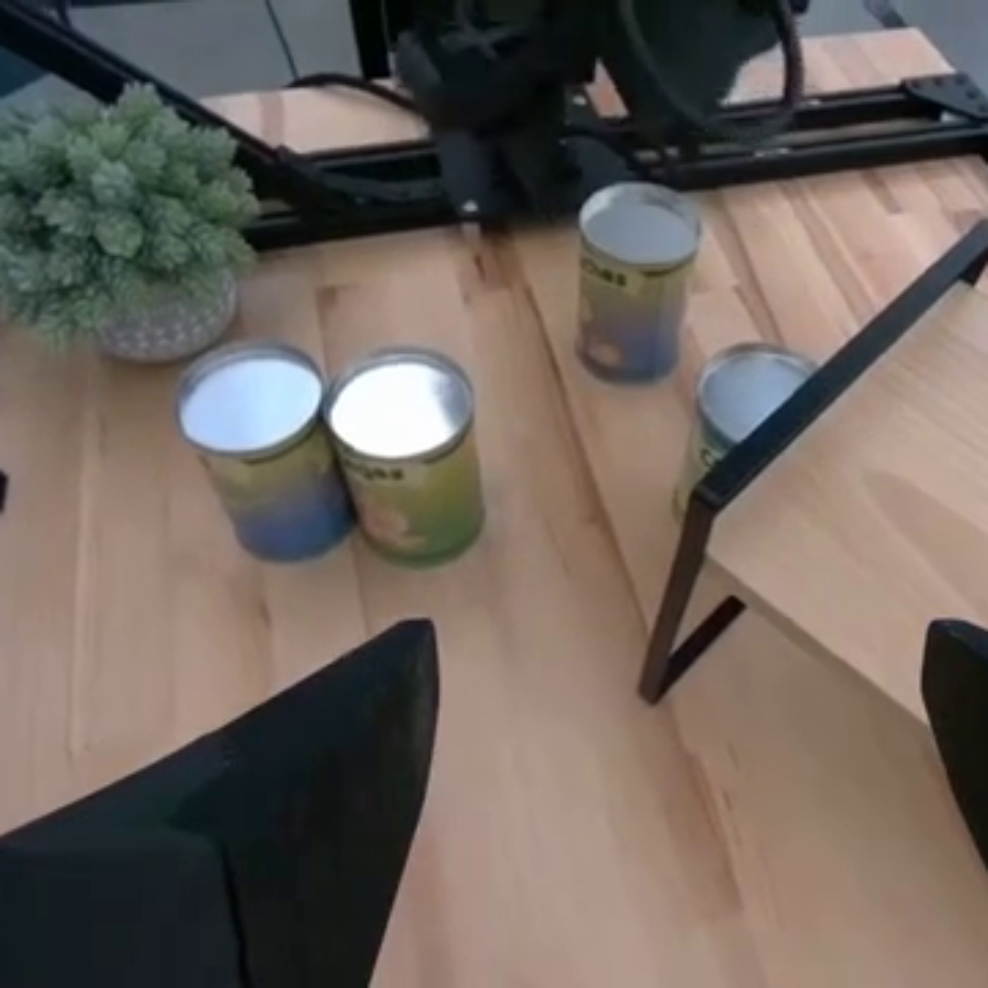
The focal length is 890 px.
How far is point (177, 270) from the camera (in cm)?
46.9
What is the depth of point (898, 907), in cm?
39.2
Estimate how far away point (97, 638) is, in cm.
43.7
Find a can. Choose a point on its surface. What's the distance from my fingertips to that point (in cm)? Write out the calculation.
Where the fingertips would meet: pixel (697, 650), depth ≈ 10.9 cm
Can: pixel (253, 382), depth ≈ 41.2 cm
Ahead = object depth - fingertip depth = 41.2 - 10.9 = 30.3 cm
Right of the fingertips ≈ -17.6 cm
Down from the fingertips ≈ -7.2 cm
Straight-line distance = √(ahead² + right² + down²) = √(30.3² + (-17.6)² + (-7.2)²) = 35.8 cm
